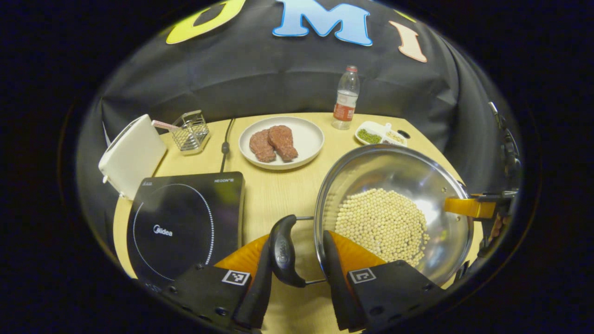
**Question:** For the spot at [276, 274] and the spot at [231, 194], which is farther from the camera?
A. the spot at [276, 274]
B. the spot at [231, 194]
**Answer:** B.

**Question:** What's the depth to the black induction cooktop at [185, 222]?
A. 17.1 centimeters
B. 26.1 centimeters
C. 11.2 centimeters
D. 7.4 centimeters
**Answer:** A.

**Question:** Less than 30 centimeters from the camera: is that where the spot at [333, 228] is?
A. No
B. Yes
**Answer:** B.

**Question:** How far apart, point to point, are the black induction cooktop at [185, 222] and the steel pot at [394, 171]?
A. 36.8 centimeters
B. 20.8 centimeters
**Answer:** A.

